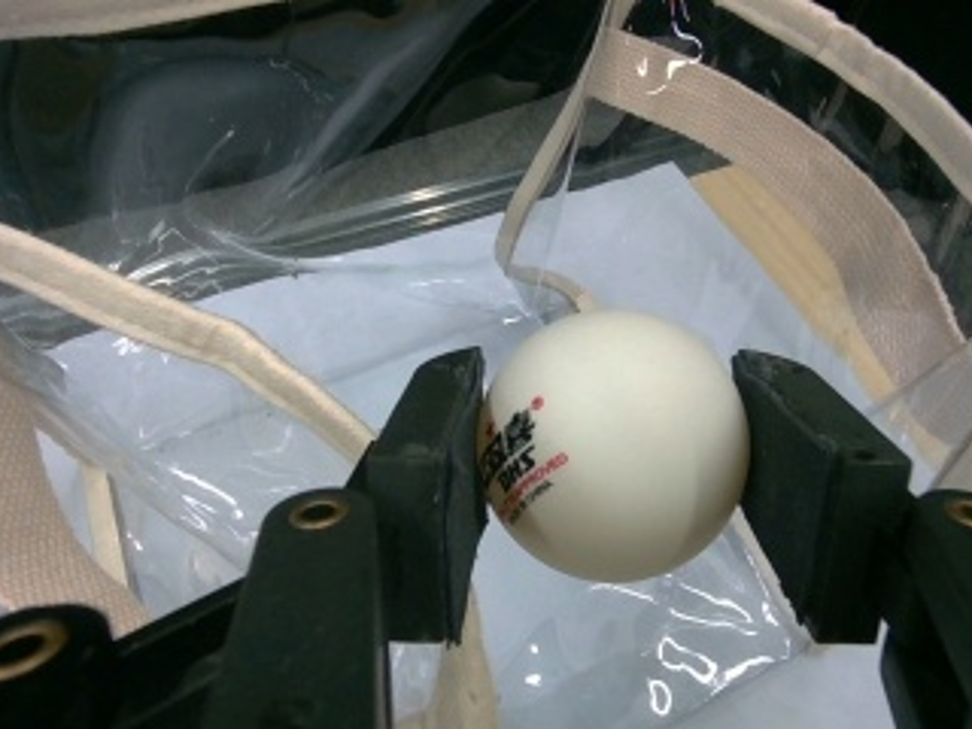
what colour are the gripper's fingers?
black
What width must the gripper clear to close on the ping-pong ball seen at x=612, y=448? [cm] Answer in JSON.
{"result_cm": 3.6}
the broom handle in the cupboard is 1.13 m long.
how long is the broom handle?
the broom handle is 1.13 m long.
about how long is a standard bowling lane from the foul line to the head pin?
it's 60 feet, or about 18.3 metres.
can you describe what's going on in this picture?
a gripper is holding a white ping-pong ball between its two fingers. below it is a clear plastic bag with beige trim and straps, lying over some white sheet-like material.
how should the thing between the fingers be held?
gently, so it doesn't get crushed
